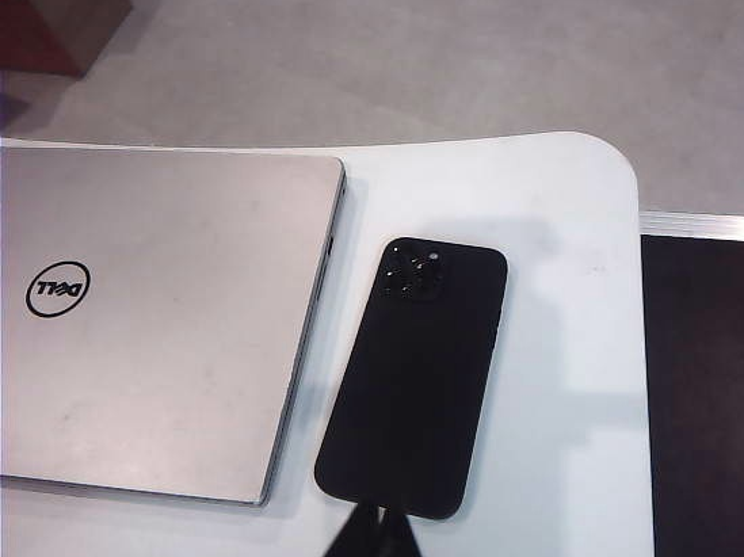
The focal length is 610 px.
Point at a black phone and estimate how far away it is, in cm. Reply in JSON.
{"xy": [396, 450], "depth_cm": 32.6}
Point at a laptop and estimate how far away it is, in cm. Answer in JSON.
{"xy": [164, 270], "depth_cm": 38.6}
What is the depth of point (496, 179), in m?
0.42
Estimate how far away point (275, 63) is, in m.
1.53
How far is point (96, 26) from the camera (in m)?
1.58
